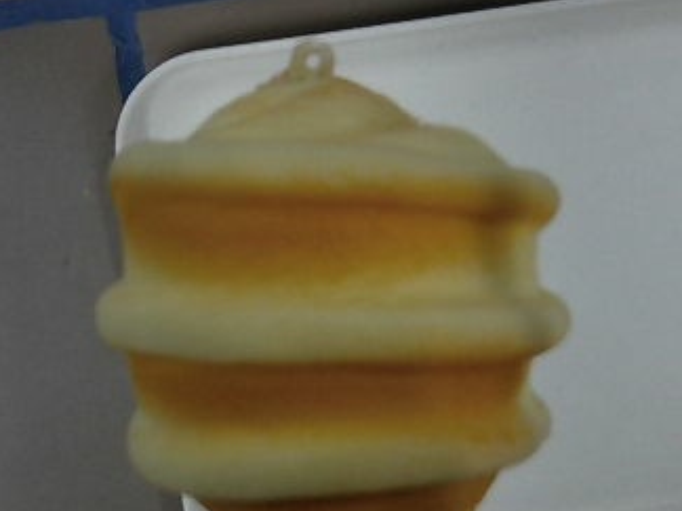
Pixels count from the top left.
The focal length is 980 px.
How big is the depth gap between the surface at (x=632, y=106) and the surface at (x=152, y=175)? Tell me briefly.
238 millimetres more distance.
How big is the depth gap between the surface at (x=630, y=49) and the surface at (x=198, y=394)? Tell me briefly.
230 millimetres more distance.
How big is the depth gap between the surface at (x=672, y=326) and the surface at (x=272, y=22)? Tell me briefly.
53 millimetres more distance.
Give me the depth of the surface at (x=424, y=89). Tell me briefly.
Around 350 millimetres.
